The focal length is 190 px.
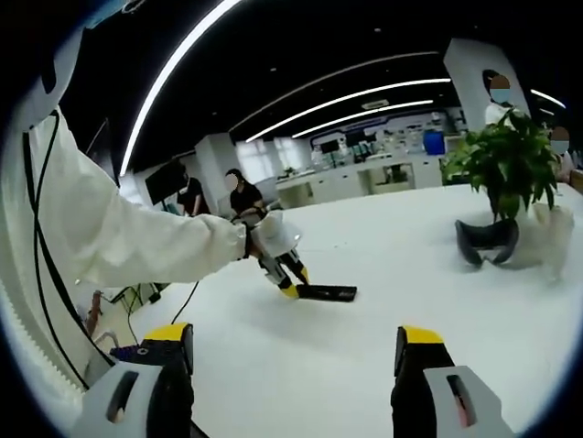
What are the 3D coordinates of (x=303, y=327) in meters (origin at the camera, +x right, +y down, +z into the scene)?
(0.022, 0.203, 0.323)

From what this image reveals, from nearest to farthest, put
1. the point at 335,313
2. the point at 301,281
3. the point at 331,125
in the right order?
1. the point at 335,313
2. the point at 301,281
3. the point at 331,125

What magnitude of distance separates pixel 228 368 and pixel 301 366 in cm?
13.9

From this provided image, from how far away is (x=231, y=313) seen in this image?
42.7 cm

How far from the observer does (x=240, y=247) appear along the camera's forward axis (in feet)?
1.136

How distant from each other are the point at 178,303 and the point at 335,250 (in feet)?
1.839

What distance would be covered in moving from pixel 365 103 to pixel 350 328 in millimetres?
4904

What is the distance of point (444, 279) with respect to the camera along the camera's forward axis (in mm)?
288

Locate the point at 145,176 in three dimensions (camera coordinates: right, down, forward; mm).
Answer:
(-3028, -957, 3108)

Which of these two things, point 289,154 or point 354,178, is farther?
point 289,154

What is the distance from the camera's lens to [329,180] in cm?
259.1

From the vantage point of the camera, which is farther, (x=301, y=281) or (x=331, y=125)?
(x=331, y=125)

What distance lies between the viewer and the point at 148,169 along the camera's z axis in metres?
3.187

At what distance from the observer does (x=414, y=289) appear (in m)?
0.306

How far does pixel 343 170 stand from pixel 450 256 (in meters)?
2.256

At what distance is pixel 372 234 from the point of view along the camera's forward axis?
1.923 feet

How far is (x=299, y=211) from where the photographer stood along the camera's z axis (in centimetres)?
117.4
